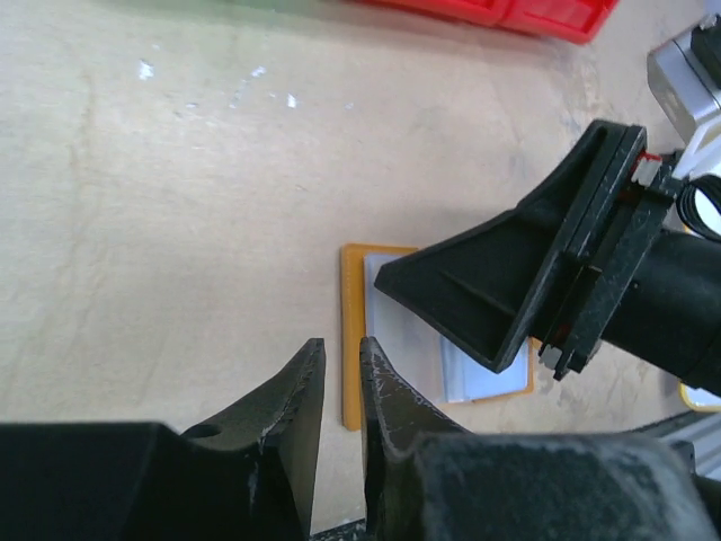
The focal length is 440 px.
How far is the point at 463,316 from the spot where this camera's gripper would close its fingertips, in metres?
0.068

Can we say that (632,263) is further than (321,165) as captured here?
No

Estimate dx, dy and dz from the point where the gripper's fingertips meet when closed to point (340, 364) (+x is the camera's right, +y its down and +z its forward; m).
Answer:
(-0.006, 0.025, 0.095)

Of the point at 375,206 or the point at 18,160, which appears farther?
the point at 375,206

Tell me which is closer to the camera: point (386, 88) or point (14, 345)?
point (14, 345)

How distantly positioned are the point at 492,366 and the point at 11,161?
200mm

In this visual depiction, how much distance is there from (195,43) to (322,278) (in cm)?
13.0

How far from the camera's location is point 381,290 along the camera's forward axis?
22.2 centimetres

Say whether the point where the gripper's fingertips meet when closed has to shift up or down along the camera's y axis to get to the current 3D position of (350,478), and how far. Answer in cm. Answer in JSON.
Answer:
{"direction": "down", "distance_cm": 9.0}

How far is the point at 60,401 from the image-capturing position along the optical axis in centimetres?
17.0

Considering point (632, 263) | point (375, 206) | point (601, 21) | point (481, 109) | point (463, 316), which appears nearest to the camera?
point (632, 263)

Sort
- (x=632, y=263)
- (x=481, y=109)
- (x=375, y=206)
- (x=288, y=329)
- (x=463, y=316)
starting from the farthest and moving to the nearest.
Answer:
(x=481, y=109), (x=375, y=206), (x=288, y=329), (x=463, y=316), (x=632, y=263)

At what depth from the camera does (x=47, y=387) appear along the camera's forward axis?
0.551 ft

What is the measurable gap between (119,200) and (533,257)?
0.174 meters

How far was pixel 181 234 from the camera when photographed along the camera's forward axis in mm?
199

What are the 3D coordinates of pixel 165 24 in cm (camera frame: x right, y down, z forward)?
(-9.2, -11.4, 19.8)

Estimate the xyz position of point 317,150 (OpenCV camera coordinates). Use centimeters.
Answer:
(-2.7, -6.8, 24.1)

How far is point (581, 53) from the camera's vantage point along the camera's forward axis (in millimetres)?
408

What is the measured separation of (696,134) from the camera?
186mm

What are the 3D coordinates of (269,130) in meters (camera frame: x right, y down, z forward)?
(-0.050, -0.074, 0.225)

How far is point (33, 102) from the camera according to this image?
0.169 m

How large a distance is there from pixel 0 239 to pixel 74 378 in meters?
0.059

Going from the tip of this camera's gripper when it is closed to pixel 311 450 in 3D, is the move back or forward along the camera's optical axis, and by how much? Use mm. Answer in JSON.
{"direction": "back", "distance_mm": 46}

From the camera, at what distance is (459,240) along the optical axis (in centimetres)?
19.3

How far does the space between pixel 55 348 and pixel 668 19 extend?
2.286ft

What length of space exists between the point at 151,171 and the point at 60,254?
0.050 m

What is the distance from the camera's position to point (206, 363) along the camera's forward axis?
202 millimetres
